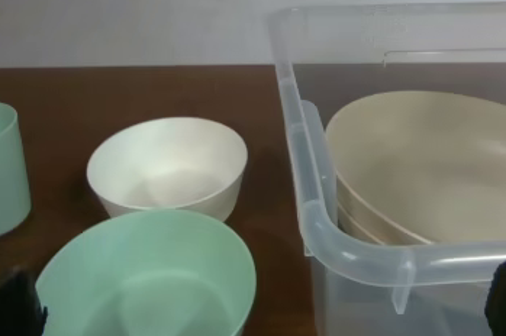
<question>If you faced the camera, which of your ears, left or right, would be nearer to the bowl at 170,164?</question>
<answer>Right</answer>
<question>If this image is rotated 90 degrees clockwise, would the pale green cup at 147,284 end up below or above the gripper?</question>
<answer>Above</answer>
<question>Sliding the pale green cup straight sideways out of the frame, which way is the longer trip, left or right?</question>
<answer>Right</answer>
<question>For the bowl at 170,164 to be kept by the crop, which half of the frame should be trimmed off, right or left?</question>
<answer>Right</answer>
